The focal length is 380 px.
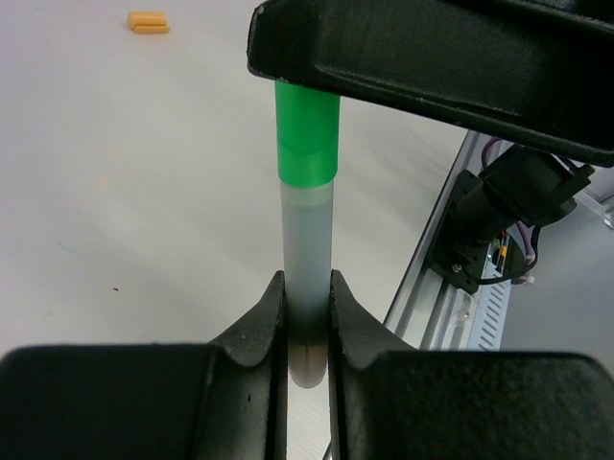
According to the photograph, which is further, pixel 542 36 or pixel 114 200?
pixel 114 200

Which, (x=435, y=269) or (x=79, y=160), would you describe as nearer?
(x=79, y=160)

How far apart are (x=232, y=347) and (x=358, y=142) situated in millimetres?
450

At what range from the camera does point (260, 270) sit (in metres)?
0.346

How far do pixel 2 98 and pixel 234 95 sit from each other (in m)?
0.222

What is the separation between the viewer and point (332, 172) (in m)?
0.095

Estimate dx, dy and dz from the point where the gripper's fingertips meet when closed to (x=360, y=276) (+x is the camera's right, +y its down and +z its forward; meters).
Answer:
(0.051, 0.028, 0.239)

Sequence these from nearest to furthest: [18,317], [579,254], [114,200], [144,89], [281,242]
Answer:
[18,317] → [114,200] → [281,242] → [144,89] → [579,254]

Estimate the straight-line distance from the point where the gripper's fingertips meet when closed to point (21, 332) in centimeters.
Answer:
22.6

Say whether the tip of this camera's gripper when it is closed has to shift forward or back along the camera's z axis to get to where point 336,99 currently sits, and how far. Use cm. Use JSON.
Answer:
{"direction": "back", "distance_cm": 6.2}

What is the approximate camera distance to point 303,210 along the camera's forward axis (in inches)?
3.79

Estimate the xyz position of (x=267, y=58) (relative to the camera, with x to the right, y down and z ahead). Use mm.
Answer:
(-9, -34, 74)

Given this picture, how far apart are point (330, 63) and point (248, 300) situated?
0.906ft

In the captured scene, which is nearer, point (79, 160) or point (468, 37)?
point (468, 37)

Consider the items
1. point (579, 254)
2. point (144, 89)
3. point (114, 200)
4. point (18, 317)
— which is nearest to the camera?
point (18, 317)

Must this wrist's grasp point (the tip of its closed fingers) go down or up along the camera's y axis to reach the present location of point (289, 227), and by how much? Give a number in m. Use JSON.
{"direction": "up", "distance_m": 0.020}

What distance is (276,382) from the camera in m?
0.078

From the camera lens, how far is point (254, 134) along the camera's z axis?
430 millimetres

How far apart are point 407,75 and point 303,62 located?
22 mm

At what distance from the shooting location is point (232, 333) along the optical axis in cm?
8.8

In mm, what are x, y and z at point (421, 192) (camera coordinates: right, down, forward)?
(145, -53, 498)

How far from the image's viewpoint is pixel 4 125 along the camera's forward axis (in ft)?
1.048

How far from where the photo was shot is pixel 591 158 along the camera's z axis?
0.266ft

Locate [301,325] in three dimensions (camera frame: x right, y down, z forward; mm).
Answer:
(-3, 29, 116)

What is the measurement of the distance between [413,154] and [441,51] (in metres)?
0.478

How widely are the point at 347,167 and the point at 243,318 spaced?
0.387m

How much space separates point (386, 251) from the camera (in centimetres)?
42.0
